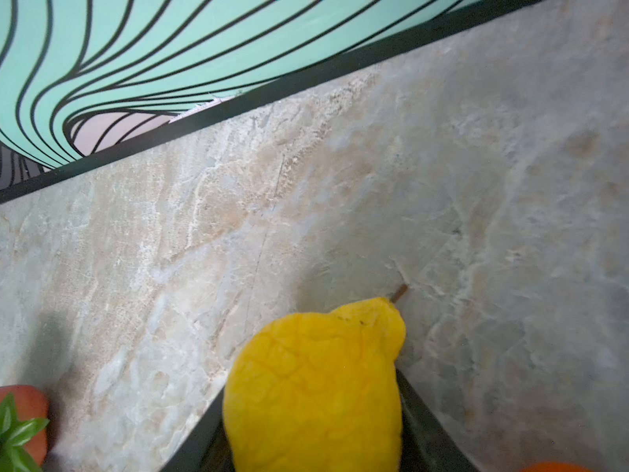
Q: The spot at x=536, y=349 vs the spot at x=223, y=98: is the first one farther from the camera? Reply YES or NO.
A: NO
Q: What distance separates the spot at x=539, y=268 from the camera? Report lengths in mm. Leave out the unit.
A: 85
Q: How far off is the spot at x=116, y=114 from whoever took this picture? Report lengths in mm. Leave out the unit.
A: 184
Q: Along the viewing direction, how far away is the spot at x=479, y=72? Report lengths in mm. Leave out the unit.
A: 98
Q: Is the spot at x=142, y=185 less than 400 millimetres away from where the picture was taken? Reply YES or NO.
A: YES
Q: i need the depth for the spot at x=166, y=177
Report lengths in mm. Leave out the unit.
A: 160
Q: Say how far the spot at x=142, y=185 is from the spot at x=116, y=114. Report lengths in mm. Leave out the unit.
A: 60
